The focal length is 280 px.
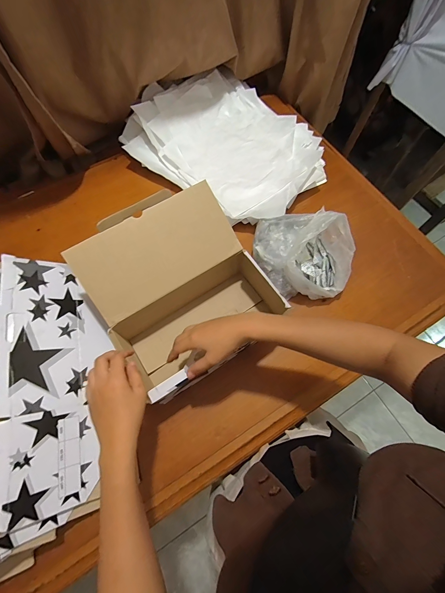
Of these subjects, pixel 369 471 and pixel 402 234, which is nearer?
pixel 369 471

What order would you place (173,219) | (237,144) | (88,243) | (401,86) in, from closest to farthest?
(88,243)
(173,219)
(237,144)
(401,86)

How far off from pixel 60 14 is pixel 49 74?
0.104 meters

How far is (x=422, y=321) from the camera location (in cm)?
58.5

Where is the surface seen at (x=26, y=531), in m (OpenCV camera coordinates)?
(-0.275, 0.330, 0.391)

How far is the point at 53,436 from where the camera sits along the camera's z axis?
437 mm

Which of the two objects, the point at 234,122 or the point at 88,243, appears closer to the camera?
the point at 88,243

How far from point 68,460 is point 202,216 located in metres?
0.463

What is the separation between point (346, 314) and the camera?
62.2 centimetres

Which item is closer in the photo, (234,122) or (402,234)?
(402,234)

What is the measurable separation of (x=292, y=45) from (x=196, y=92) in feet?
0.844

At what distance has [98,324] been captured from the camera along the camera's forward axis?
54.6 centimetres

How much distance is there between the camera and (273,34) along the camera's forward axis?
67.4 cm

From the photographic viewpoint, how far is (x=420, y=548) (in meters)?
0.174

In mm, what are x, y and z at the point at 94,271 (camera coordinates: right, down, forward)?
(-214, -41, 468)

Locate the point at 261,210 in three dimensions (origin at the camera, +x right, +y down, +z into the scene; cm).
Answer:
(8.8, -19.5, 62.9)

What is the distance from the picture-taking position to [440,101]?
2.691 ft

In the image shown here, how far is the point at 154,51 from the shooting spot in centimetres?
57.9

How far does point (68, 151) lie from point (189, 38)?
0.362 m

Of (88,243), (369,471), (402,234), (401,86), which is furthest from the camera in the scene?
(401,86)

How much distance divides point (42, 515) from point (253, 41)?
1035mm

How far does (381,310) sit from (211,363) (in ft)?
1.385

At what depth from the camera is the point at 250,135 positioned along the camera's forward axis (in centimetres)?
72.7
